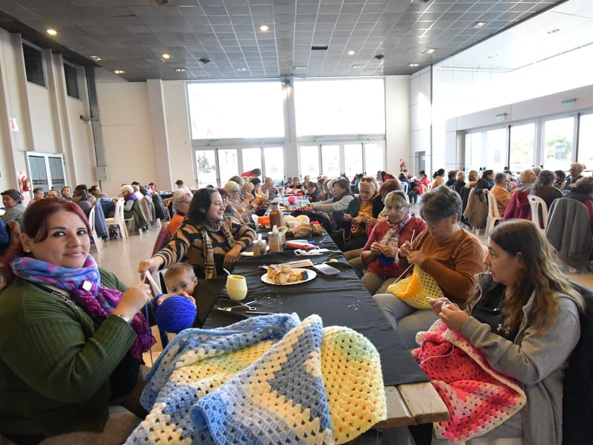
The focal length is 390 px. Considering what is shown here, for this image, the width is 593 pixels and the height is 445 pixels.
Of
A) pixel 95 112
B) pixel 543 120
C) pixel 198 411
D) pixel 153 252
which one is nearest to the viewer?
pixel 198 411

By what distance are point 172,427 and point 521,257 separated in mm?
1187

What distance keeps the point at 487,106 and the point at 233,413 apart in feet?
43.4

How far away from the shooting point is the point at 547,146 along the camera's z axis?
30.6 ft

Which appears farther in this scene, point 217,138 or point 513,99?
point 217,138

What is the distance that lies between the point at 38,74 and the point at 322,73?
818 cm

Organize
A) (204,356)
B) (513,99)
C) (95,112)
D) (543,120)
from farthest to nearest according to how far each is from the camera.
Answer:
1. (95,112)
2. (513,99)
3. (543,120)
4. (204,356)

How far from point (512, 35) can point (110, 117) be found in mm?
12322

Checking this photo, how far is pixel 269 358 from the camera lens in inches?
38.3

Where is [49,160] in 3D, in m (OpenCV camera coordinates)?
(-6.67, -1.68, 10.97)

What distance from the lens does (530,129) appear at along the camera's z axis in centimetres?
981

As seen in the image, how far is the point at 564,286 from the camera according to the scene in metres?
1.20

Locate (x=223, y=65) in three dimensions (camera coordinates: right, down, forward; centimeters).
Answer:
(-219, -474, 1187)

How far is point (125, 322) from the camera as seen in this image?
3.88 feet

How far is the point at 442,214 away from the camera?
203 cm

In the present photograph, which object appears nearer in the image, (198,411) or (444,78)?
(198,411)

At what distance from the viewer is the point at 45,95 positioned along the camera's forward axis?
10.9 m

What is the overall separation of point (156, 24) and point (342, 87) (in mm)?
7310

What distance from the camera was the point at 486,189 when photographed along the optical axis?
6.52 m

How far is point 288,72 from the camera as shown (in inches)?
514

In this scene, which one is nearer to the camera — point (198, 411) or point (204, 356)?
point (198, 411)

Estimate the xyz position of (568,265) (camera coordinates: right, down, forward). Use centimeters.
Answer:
(322, 51, 436)

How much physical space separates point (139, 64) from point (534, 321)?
41.6 ft
